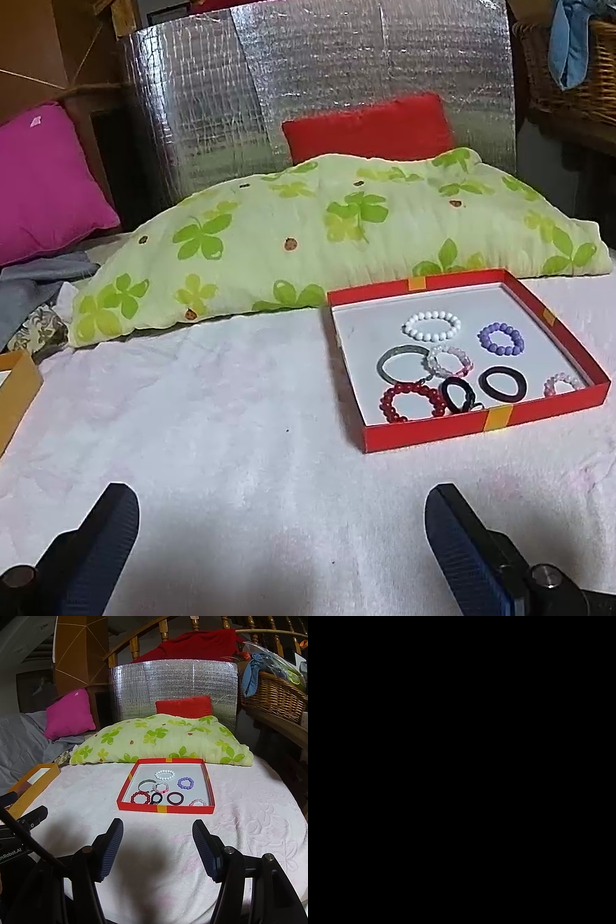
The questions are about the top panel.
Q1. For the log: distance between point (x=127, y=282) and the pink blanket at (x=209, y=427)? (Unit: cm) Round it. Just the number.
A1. 32

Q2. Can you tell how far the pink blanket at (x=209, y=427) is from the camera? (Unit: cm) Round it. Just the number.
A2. 41

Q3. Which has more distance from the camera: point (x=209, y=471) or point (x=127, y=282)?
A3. point (x=127, y=282)

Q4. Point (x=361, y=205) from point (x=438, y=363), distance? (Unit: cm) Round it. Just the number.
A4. 29

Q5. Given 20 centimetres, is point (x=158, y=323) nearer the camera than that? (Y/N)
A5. N

